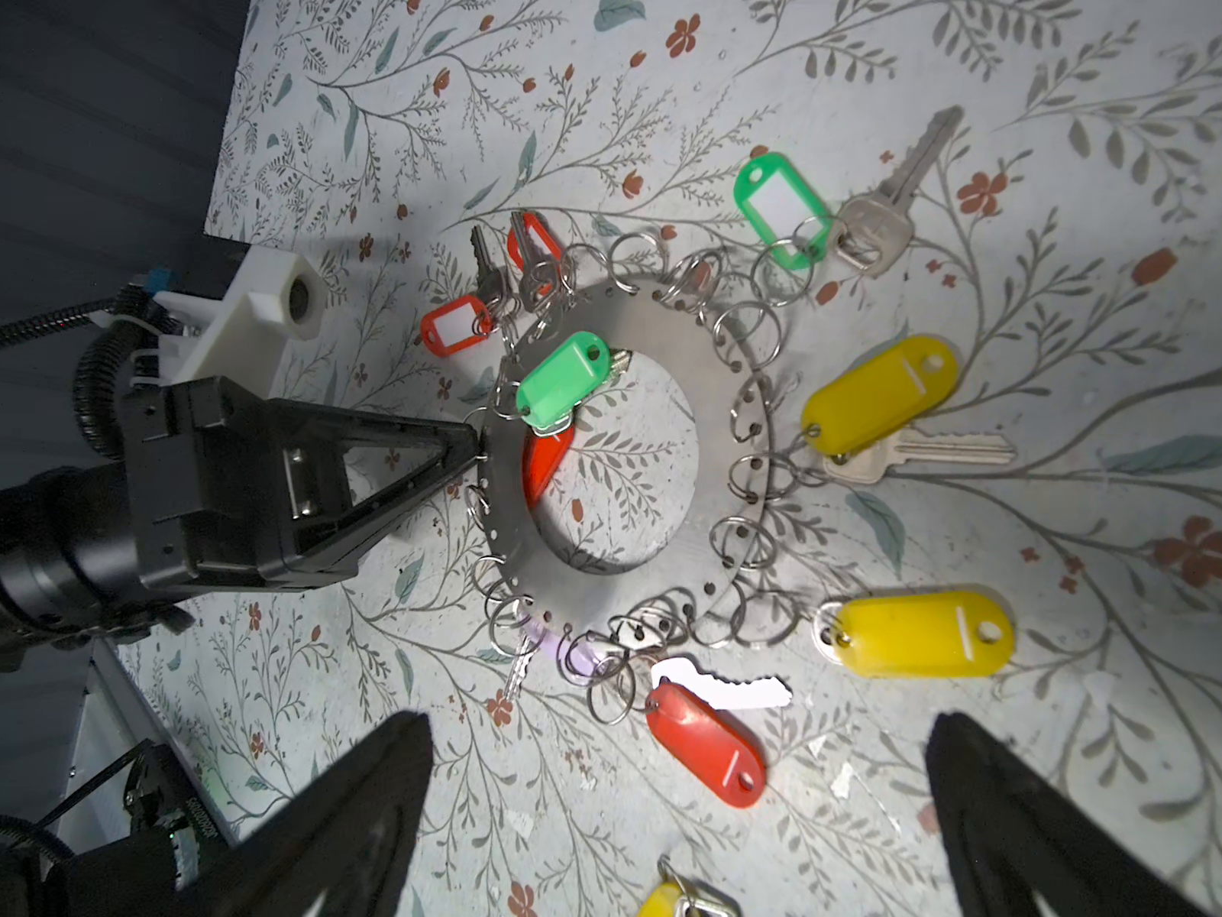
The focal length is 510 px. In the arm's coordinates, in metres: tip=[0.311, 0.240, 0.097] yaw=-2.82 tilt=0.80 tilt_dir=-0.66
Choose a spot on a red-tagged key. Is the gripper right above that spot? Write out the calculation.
Red-tagged key: pixel (704, 742)
Going straight down, the gripper lands at: (808, 652)
Offset right in the image ≈ -0.038 m
Offset up in the image ≈ -0.032 m
Image right, in the arm's axes = (cos(yaw), sin(yaw)) = (cos(-2.82), sin(-2.82)) = (-0.949, -0.316)
Image up, in the arm's axes = (-sin(yaw), cos(yaw)) = (0.316, -0.949)
Move = offset right × image right + offset up × image up = -0.038 × (-0.949, -0.316) + (-0.032) × (0.316, -0.949) = (0.026, 0.042) m
New position = tip + move = (0.311, 0.240) + (0.026, 0.042) = (0.337, 0.282) m
Distance to move = √(0.026² + 0.042²) = 0.049 m
Lined up (within 0.02 m)? 0.049 ≥ 0.02, so no
